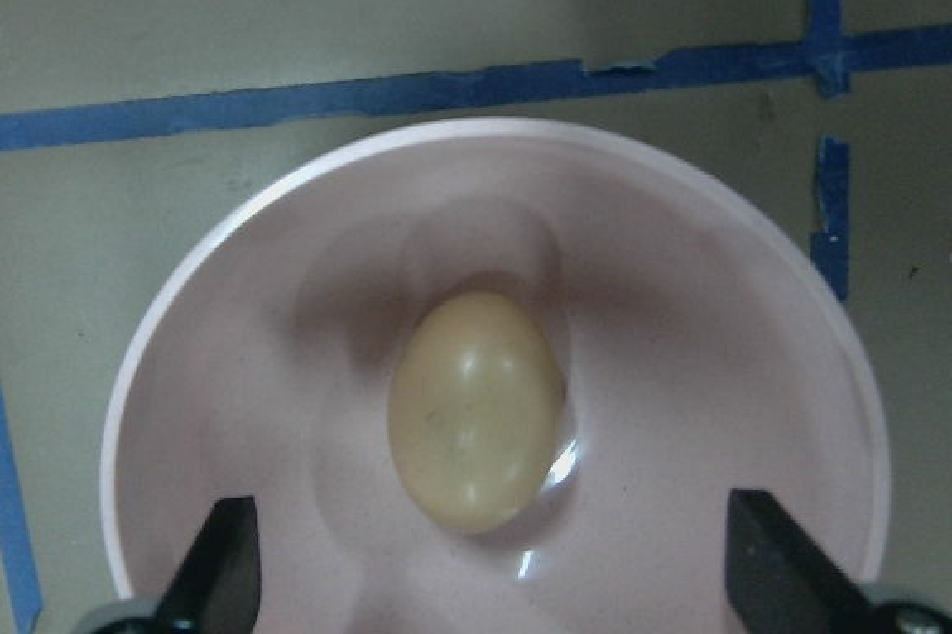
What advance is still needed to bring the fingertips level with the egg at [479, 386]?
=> 20 millimetres.
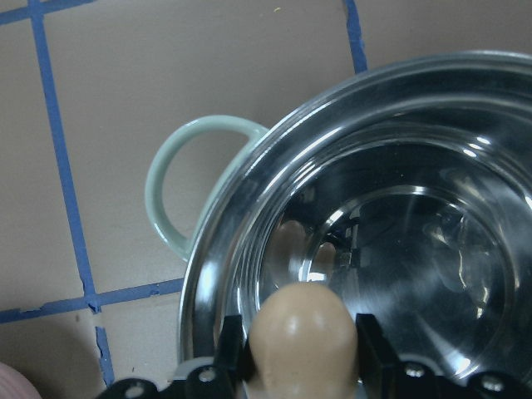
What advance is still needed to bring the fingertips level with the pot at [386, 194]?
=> 81 millimetres.
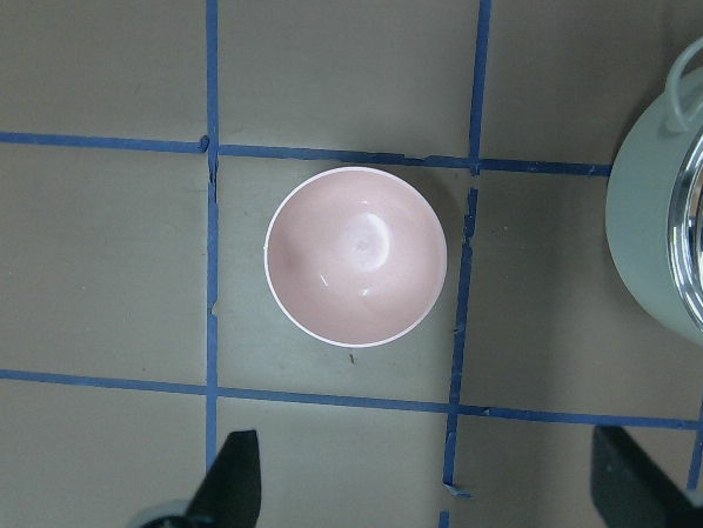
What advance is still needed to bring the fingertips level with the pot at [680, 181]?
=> 214 millimetres.
